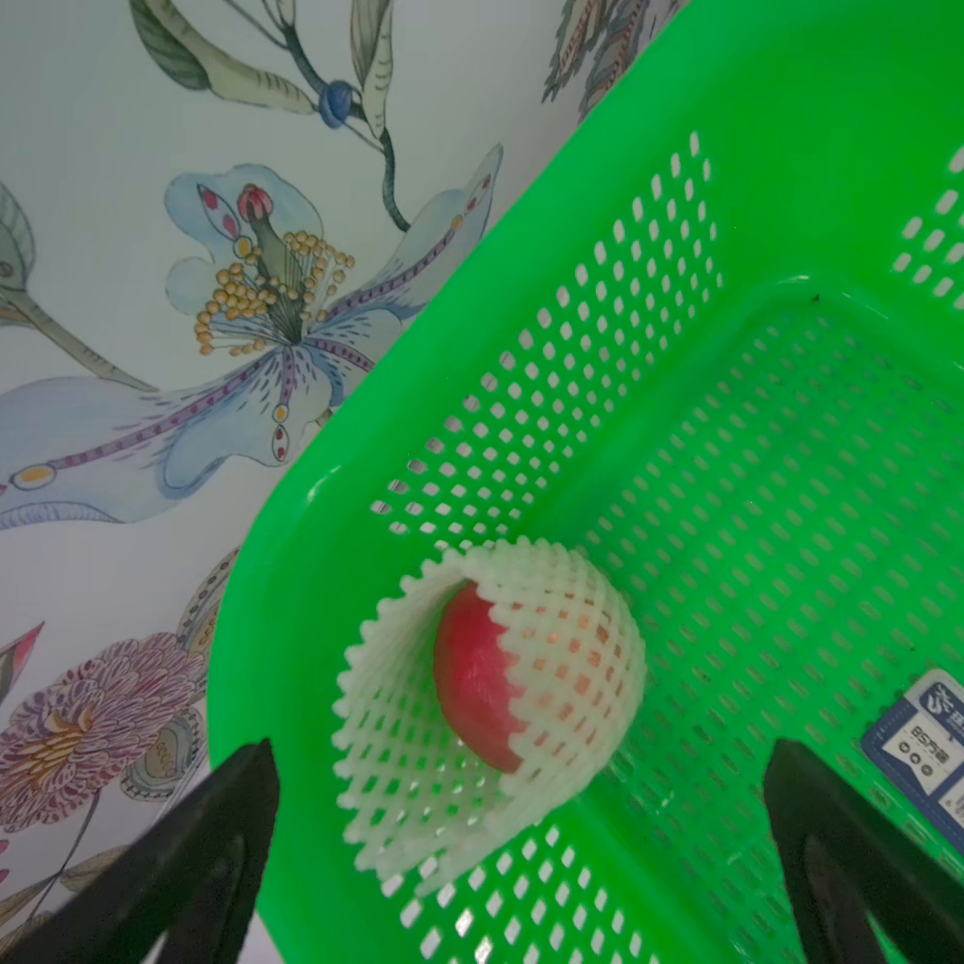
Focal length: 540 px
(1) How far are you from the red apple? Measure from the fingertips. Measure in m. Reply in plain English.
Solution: The fingertips are 0.059 m from the red apple.
